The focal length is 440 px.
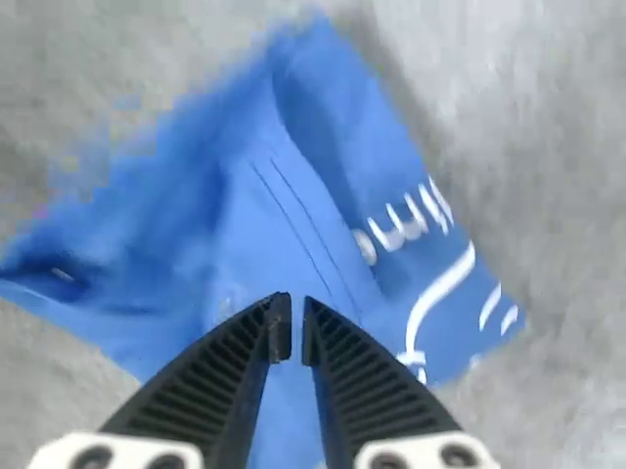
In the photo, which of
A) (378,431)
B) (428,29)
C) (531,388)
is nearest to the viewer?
(378,431)

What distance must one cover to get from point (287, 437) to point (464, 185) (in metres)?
0.153

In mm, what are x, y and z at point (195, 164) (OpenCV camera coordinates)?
(-47, -28, 185)

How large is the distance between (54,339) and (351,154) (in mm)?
168

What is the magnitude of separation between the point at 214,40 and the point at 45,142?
0.082 m

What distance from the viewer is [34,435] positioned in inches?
9.37

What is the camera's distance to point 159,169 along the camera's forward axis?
185 mm

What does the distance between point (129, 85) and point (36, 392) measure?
0.165 metres

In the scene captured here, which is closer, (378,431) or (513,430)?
(378,431)

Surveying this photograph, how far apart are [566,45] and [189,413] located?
0.620ft

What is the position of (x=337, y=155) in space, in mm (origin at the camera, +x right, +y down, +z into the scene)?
(12, -31, 183)

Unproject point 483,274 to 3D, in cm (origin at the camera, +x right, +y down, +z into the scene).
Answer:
(7.7, 1.9, 19.7)

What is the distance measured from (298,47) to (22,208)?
13.6 centimetres

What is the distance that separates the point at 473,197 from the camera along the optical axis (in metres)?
0.197

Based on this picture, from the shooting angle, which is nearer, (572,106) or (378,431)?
(378,431)

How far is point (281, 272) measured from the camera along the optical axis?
19.5 centimetres

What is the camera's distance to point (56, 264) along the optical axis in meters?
0.198

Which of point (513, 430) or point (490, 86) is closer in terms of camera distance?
point (490, 86)

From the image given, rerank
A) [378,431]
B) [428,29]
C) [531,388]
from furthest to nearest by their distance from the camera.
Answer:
[531,388] > [428,29] > [378,431]

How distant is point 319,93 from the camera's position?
17.6 centimetres

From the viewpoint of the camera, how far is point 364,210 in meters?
0.189

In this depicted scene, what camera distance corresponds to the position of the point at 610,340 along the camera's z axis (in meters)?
0.225

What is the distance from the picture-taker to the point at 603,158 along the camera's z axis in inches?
7.56
